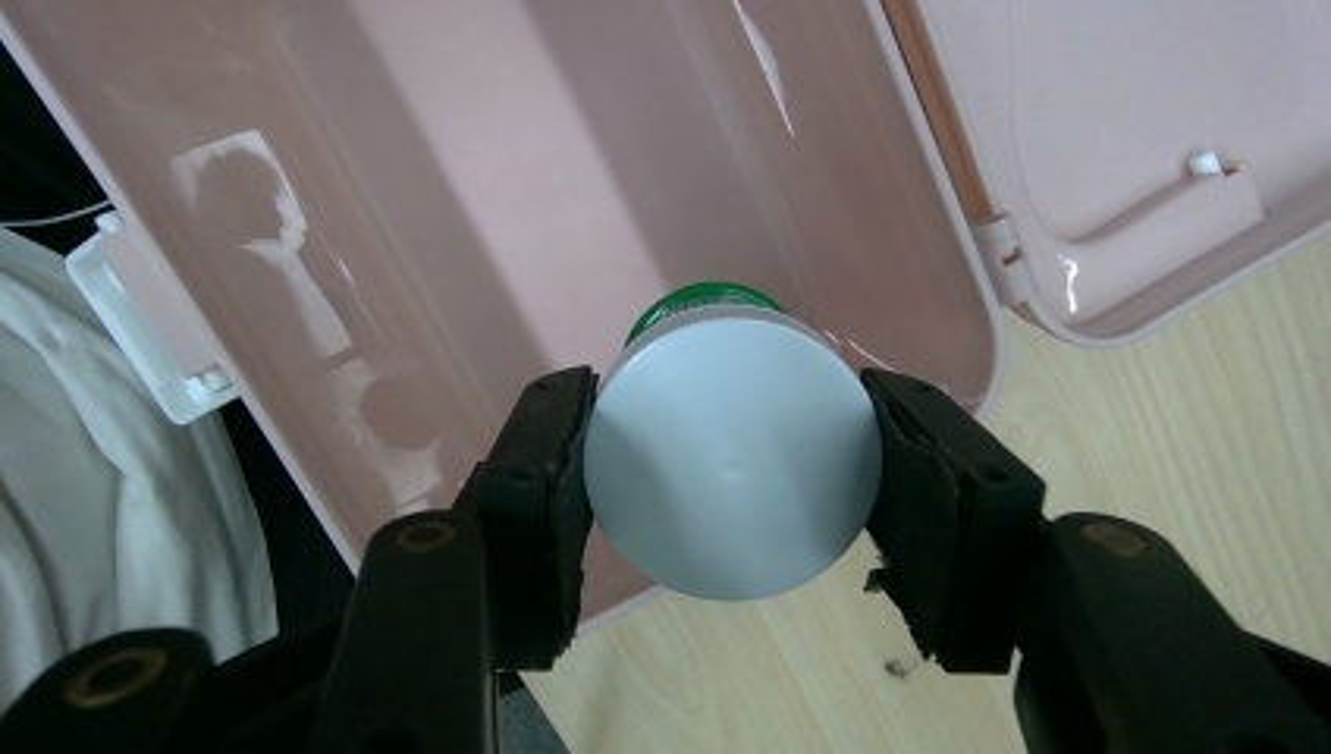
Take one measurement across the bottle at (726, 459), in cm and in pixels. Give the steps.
True size ≈ 3.7 cm
Opposite edges: (646, 575), (814, 332)
Apparent size = sqrt((814 - 646)^2 + (575 - 332)^2) = 295 px
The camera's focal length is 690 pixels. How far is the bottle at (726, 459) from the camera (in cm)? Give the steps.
Depth = focal length * true size / apparent size = 690 * 3.7 / 295 = 8.7 cm
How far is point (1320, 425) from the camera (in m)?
0.308
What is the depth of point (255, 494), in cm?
34.1
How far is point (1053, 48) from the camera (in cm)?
17.6
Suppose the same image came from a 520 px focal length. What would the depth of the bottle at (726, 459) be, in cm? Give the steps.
Depth = focal length * true size / apparent size = 520 * 3.7 / 295 = 6.5 cm
